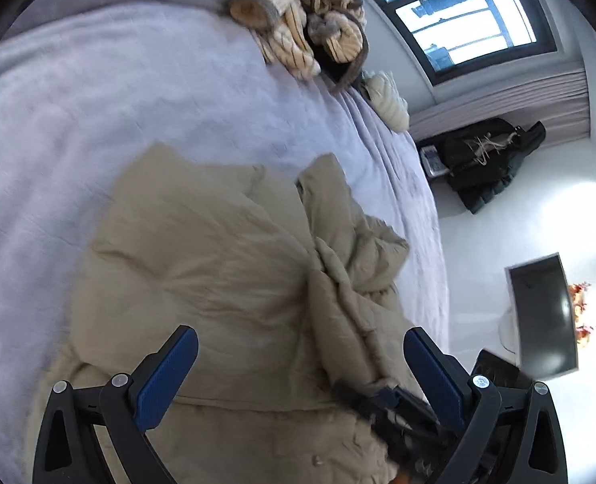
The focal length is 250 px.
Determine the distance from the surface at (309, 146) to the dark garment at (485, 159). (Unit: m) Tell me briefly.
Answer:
Just about 1.632 m.
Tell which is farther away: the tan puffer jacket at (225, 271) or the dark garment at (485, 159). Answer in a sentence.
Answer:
The dark garment sits farther back.
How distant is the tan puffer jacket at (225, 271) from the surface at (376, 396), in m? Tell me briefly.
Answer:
Looks like 0.151 m.
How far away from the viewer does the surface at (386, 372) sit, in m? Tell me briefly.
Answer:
0.175 m or so.
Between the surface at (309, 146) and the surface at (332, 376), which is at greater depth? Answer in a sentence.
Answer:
The farther one is the surface at (309, 146).
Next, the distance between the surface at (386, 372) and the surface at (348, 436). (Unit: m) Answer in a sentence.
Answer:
The distance is about 0.147 m.
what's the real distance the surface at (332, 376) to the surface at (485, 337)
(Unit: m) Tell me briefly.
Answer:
Roughly 1.467 m in a straight line.
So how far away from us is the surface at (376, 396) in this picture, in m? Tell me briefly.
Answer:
Around 0.156 m.
